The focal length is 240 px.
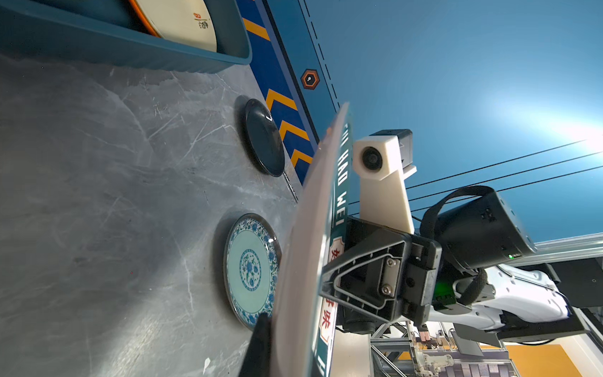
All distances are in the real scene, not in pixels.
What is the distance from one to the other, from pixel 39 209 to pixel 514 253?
0.366 metres

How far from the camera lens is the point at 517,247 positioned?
221 millimetres

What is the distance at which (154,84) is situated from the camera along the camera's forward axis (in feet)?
0.860

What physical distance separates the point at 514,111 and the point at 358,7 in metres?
0.402

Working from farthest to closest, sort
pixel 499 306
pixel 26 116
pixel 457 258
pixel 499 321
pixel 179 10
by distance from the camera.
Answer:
1. pixel 499 321
2. pixel 499 306
3. pixel 179 10
4. pixel 457 258
5. pixel 26 116

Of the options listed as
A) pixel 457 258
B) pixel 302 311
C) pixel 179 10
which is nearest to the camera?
pixel 302 311

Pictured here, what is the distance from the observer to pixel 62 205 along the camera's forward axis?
0.156m

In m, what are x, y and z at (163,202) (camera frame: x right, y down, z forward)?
(-0.144, 0.013, 0.236)

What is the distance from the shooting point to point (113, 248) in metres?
0.181

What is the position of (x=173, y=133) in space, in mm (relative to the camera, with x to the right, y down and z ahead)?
(-153, -61, 271)

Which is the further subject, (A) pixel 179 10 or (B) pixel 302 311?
(A) pixel 179 10

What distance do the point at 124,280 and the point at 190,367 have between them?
10.3 centimetres

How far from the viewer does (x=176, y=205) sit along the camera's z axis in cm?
25.0

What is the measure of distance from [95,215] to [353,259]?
203mm

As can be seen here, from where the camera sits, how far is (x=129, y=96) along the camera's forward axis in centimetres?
22.9

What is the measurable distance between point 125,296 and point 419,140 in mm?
655

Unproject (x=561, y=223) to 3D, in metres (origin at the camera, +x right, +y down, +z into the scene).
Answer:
(0.647, 0.083, 0.669)

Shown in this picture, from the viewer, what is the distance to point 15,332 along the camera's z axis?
4.78 inches

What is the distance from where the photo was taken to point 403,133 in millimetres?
205

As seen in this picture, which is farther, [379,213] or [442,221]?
[442,221]

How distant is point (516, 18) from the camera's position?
503 millimetres

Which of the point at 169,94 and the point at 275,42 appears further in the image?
the point at 275,42

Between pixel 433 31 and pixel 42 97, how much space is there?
2.099 feet
